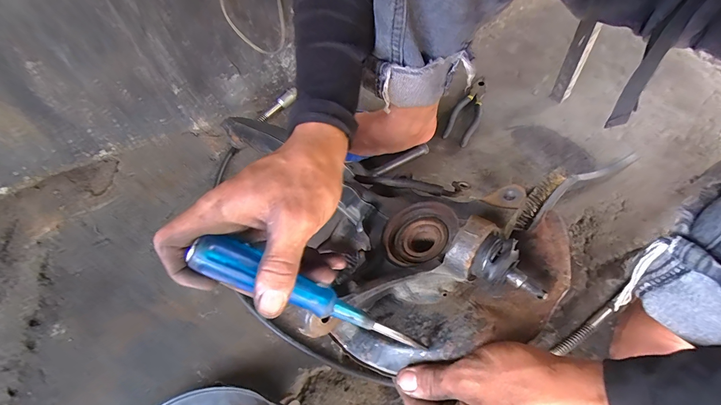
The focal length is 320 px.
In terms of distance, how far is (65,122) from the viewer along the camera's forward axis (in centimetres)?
46.9

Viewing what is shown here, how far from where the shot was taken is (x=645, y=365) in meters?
0.198

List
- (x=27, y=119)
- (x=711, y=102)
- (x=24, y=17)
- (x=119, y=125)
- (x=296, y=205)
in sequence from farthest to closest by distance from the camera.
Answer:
1. (x=711, y=102)
2. (x=119, y=125)
3. (x=27, y=119)
4. (x=24, y=17)
5. (x=296, y=205)

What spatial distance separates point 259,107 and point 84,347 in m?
0.443

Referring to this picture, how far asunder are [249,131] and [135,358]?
308mm

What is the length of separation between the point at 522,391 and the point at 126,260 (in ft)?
1.613

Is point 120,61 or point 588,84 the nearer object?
point 120,61

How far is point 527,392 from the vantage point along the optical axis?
20.7cm

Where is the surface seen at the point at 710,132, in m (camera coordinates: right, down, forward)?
(0.628, -0.126, 0.579)

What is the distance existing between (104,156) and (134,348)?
337 mm

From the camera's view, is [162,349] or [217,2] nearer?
[162,349]

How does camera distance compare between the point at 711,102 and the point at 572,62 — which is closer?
the point at 572,62

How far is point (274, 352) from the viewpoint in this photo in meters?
0.382

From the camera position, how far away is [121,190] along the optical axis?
0.507m

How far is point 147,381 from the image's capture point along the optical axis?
1.187 feet

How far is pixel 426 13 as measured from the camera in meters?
0.253

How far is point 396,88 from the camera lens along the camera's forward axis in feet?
1.014

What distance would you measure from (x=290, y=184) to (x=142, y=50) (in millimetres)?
412

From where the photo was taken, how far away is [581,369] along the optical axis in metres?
0.210

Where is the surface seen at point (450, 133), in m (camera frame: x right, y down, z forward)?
(0.162, -0.125, 0.584)

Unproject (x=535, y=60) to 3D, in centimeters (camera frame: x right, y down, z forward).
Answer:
(39.1, -31.7, 71.8)

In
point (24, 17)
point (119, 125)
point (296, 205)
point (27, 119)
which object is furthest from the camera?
point (119, 125)

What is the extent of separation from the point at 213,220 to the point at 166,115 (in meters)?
0.450
